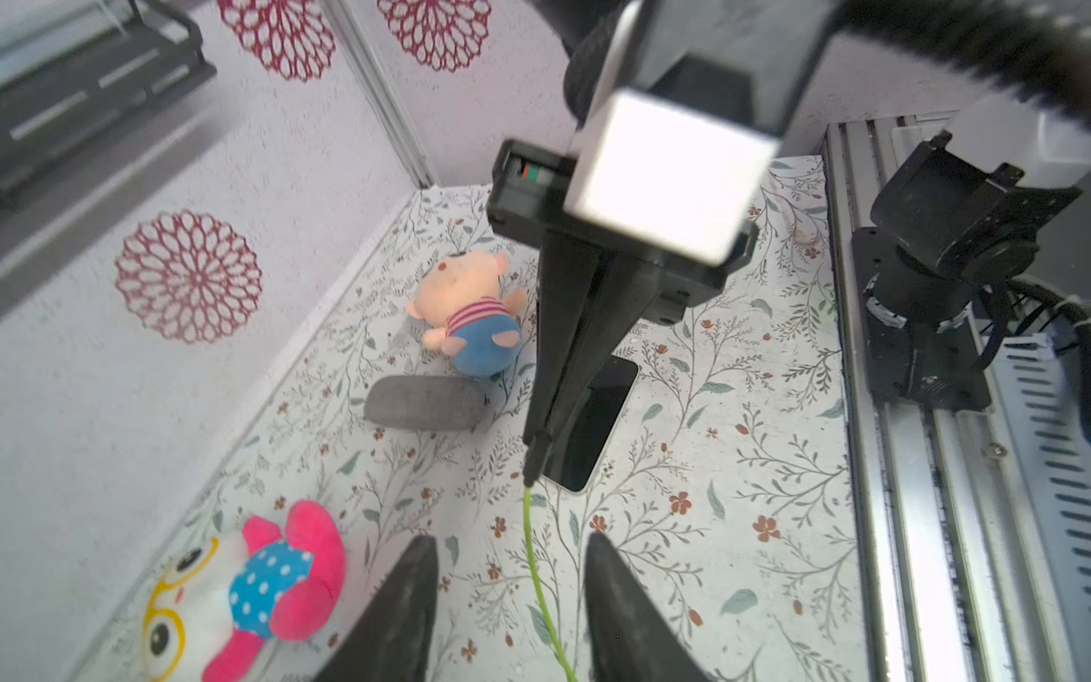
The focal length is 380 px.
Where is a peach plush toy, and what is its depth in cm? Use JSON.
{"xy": [475, 328], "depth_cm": 43.9}
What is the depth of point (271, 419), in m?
0.553
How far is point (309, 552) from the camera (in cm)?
35.0
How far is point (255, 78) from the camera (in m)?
0.561
